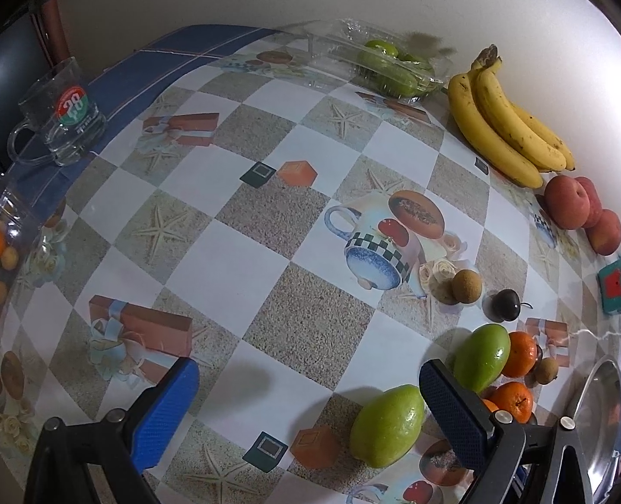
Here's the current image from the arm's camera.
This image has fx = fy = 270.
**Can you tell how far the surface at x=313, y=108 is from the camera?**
Maybe 0.248 m.

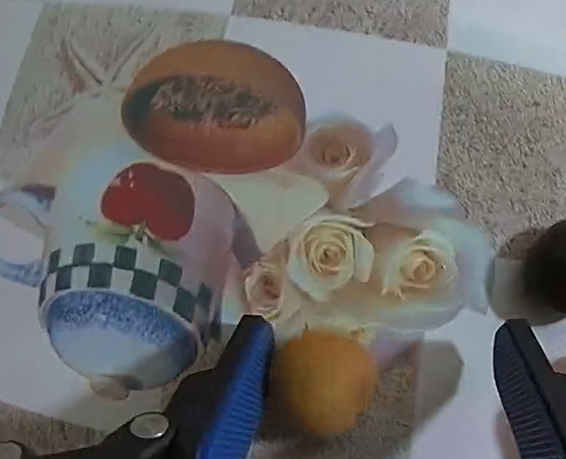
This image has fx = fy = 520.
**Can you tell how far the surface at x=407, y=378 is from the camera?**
Maybe 0.130 m.

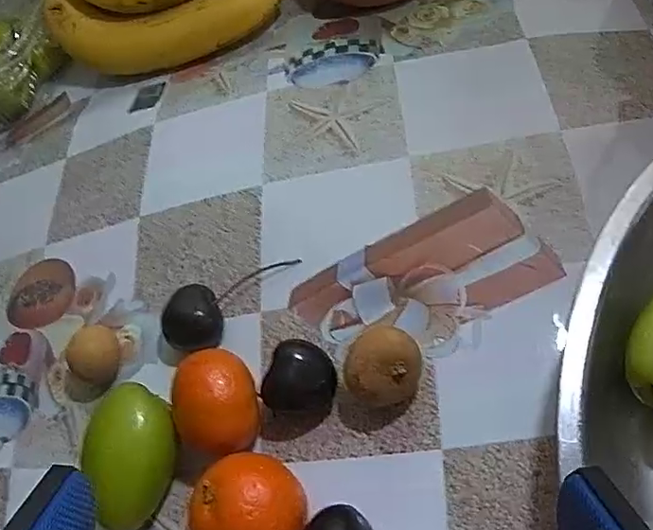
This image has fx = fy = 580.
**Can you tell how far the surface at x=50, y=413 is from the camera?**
Maybe 0.246 m.

